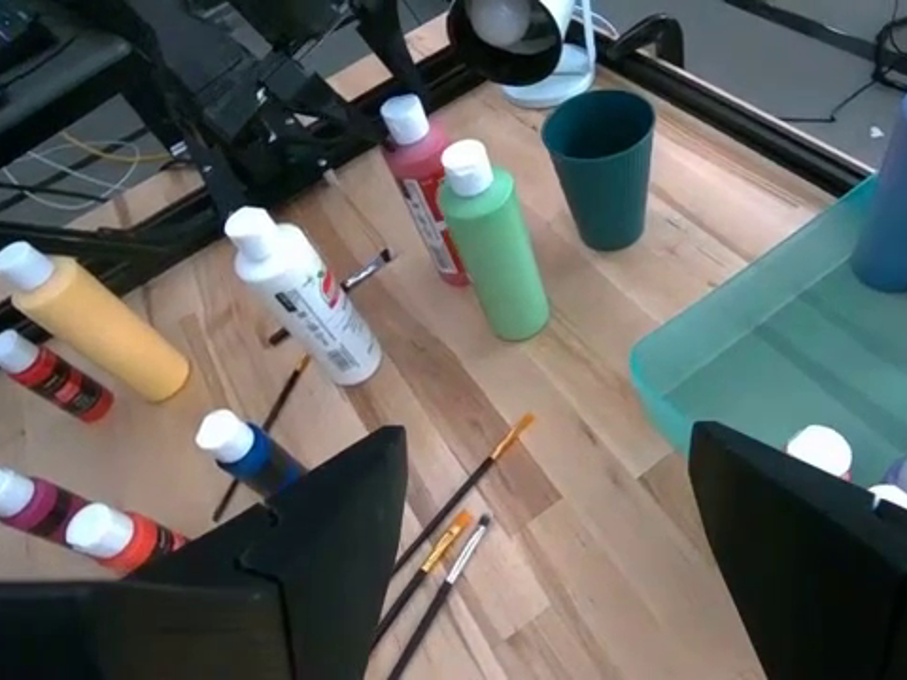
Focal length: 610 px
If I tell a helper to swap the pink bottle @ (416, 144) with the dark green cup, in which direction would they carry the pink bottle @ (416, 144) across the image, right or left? right
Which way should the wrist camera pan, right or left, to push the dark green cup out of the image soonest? left
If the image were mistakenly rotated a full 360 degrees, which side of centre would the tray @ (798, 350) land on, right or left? right
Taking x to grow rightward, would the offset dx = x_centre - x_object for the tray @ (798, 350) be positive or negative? negative
